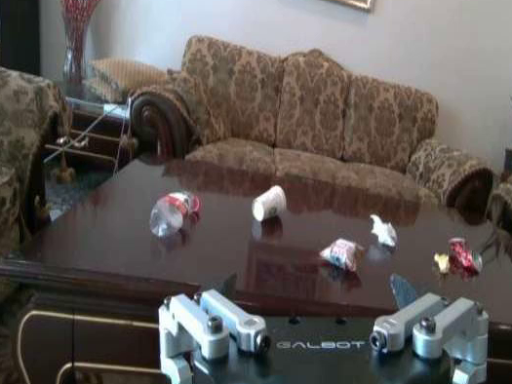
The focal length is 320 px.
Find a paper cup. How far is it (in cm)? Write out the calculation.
Position in the image: (267, 206)
Endpoints: (254, 215), (284, 194)
Apparent span = sqrt((284 - 254)**2 + (215 - 194)**2) = 37 px
True span ~ 11.3 cm
Depth = focal length * true span / apparent span = 320 * 11.3 / 37 = 97.7 cm
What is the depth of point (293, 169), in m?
1.931
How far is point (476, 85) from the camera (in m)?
2.902
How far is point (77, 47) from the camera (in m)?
2.350
